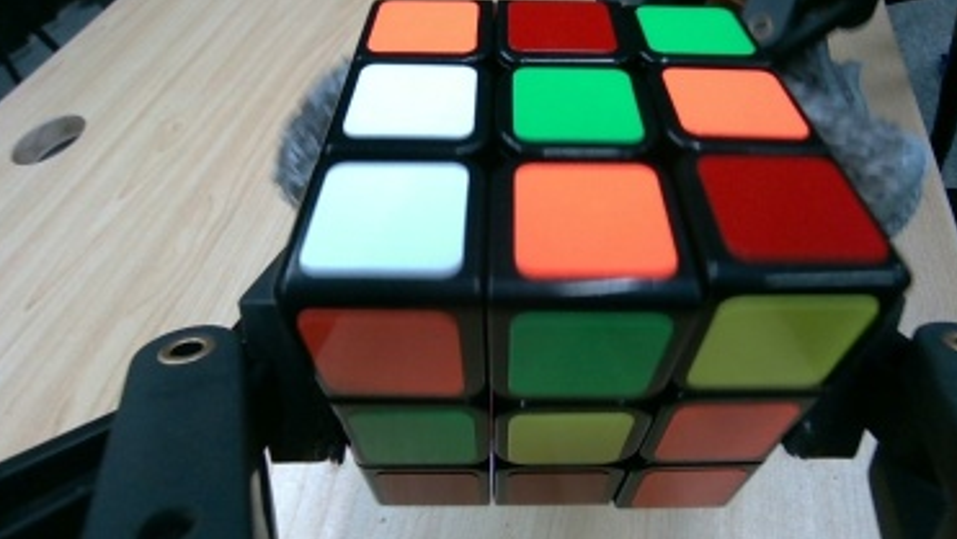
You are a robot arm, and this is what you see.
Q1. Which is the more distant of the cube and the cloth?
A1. the cloth

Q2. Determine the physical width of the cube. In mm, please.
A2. around 63 millimetres

